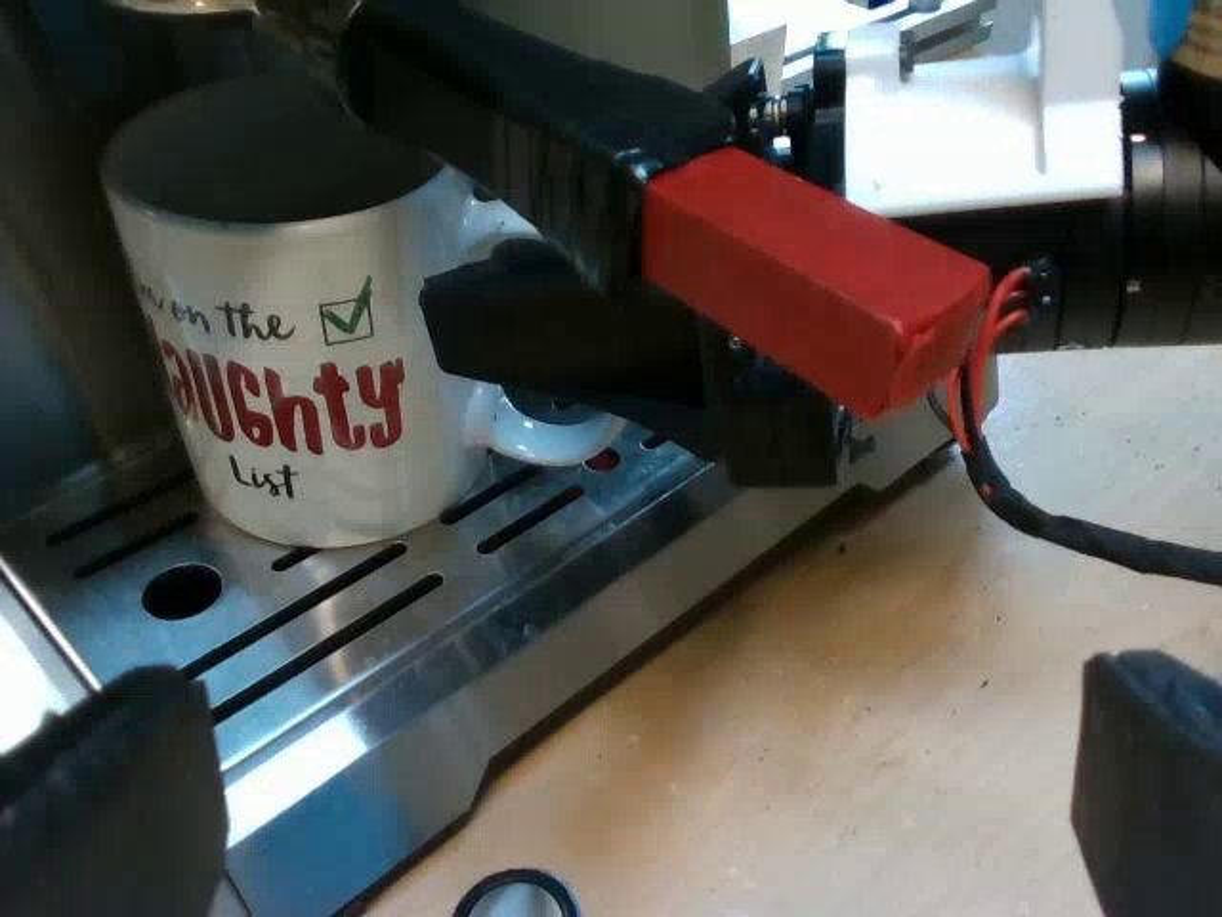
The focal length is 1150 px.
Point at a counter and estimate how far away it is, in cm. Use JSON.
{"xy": [860, 631], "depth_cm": 35.8}
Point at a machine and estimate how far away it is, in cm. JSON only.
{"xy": [48, 249], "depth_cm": 28.2}
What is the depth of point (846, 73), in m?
0.237
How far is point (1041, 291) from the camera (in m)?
0.232
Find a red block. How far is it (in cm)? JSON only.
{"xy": [802, 268], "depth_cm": 14.8}
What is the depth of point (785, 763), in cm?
32.2
